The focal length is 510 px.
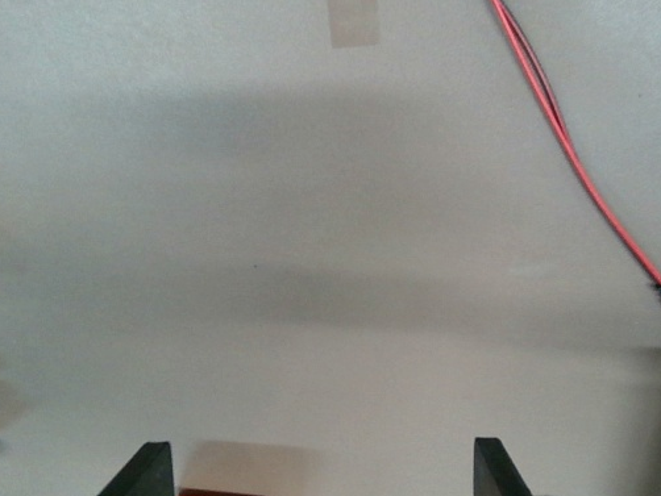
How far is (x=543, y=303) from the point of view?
263mm

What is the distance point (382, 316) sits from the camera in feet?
0.942

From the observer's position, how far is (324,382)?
1.020ft

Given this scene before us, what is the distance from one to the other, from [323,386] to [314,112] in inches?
6.37

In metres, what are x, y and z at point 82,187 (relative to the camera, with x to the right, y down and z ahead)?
(-0.144, -0.035, 0.305)

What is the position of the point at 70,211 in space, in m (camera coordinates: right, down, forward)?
(-0.155, -0.022, 0.312)

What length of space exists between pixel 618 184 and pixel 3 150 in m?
0.338

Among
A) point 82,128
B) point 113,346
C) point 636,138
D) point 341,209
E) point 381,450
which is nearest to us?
point 636,138

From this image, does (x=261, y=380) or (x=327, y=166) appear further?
(x=261, y=380)

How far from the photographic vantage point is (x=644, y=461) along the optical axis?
0.912 ft

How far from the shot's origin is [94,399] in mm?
359

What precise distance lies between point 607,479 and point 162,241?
0.297 m

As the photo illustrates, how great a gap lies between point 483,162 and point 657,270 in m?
0.102

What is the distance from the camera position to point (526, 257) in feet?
0.845

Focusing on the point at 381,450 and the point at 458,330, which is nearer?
the point at 458,330

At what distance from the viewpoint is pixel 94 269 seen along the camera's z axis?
1.058 feet

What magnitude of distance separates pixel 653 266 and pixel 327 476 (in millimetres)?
235

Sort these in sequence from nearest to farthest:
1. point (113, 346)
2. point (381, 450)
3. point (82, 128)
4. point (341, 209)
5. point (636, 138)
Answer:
1. point (636, 138)
2. point (341, 209)
3. point (82, 128)
4. point (381, 450)
5. point (113, 346)

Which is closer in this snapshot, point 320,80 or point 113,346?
point 320,80

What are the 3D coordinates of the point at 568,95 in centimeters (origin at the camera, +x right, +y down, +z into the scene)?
(10.9, -7.0, 22.9)

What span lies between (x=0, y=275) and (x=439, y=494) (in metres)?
0.317

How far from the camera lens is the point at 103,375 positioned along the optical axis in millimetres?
350

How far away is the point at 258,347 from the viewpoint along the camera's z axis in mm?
314
